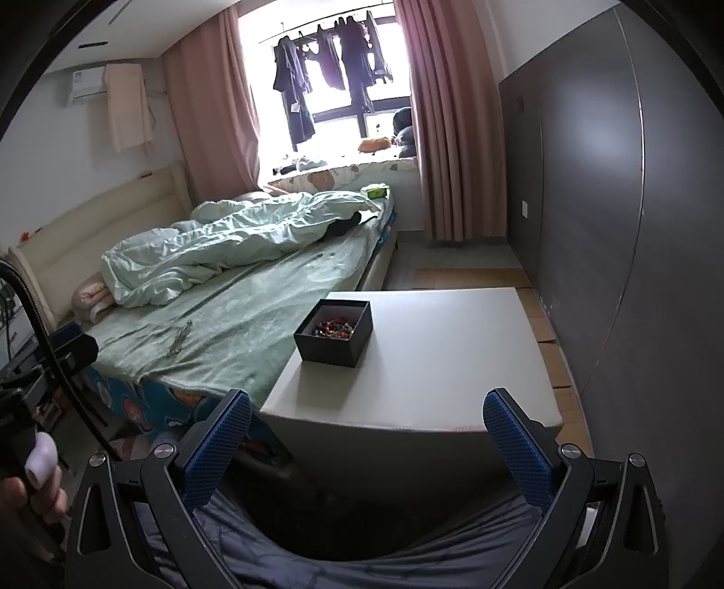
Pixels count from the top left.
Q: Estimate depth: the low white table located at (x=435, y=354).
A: 0.45 m, roughly.
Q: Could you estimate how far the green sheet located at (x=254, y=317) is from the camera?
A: 0.63 m.
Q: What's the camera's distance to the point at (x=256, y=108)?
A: I'd estimate 1.70 m.
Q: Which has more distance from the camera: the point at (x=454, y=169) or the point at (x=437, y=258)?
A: The point at (x=437, y=258) lies farther out.
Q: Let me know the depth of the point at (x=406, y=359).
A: Looks like 0.45 m.
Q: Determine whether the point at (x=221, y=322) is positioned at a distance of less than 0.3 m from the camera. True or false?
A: false
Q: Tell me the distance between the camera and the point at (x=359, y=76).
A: Depth: 1.73 m.
